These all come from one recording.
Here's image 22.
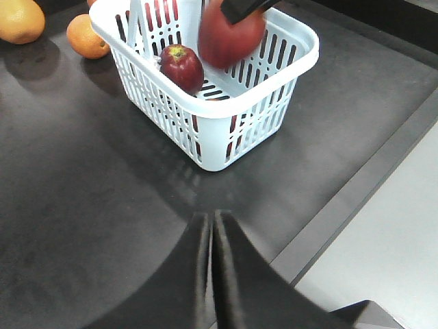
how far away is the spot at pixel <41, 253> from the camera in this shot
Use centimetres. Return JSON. {"estimate_cm": 38.9}
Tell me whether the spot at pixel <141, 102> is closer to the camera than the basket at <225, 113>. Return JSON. {"estimate": false}
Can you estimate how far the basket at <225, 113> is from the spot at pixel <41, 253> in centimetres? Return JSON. {"estimate_cm": 26.6}
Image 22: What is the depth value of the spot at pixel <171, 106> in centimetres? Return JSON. {"estimate_cm": 39.0}
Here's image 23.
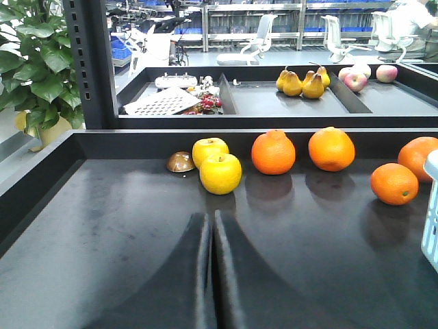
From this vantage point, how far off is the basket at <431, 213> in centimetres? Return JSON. {"estimate_cm": 45.9}
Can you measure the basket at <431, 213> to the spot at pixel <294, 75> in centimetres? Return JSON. {"estimate_cm": 90.4}
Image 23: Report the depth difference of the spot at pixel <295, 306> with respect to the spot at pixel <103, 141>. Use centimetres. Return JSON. {"estimate_cm": -74.1}
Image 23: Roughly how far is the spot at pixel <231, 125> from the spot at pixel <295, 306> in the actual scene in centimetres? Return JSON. {"estimate_cm": 84.4}
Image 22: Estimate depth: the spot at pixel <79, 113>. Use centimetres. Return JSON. {"estimate_cm": 54.0}
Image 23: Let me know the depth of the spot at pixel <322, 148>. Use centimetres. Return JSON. {"estimate_cm": 72.7}
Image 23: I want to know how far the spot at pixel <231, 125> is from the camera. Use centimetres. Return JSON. {"estimate_cm": 90.3}
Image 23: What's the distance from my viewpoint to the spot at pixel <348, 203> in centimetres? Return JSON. {"estimate_cm": 64.5}
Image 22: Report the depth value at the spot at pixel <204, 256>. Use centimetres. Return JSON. {"estimate_cm": 8.6}
